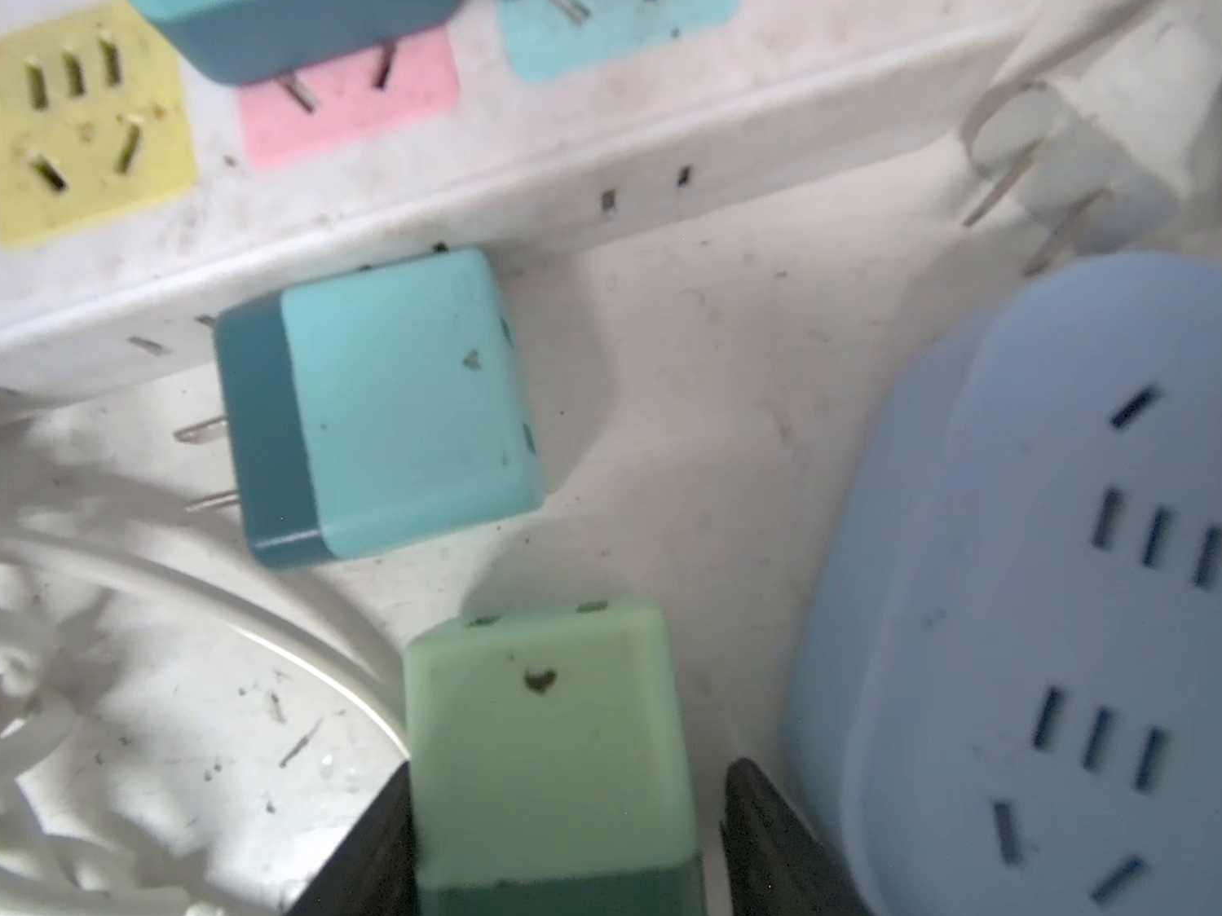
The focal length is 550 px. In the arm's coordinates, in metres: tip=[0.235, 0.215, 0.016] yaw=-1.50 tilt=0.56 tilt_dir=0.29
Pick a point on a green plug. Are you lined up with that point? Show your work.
Green plug: at (543, 729)
Where the gripper would land: (572, 787)
Gap right in the picture ≈ -0.001 m
Gap up in the picture ≈ 0.016 m
Picture right, in the arm's axes = (cos(yaw), sin(yaw)) = (cos(-1.50), sin(-1.50)) = (0.071, -0.997)
Picture up, in the arm's axes = (-sin(yaw), cos(yaw)) = (0.997, 0.071)
Move = gap right × picture right + gap up × picture up = -0.001 × (0.071, -0.997) + 0.016 × (0.997, 0.071) = (0.016, 0.002) m
Target = tip + move = (0.235, 0.215) + (0.016, 0.002) = (0.251, 0.217) m
Length of the move = √(0.016² + 0.002²) = 0.016 m
Lined up (within 0.02 m)? 0.016 < 0.02, so yes
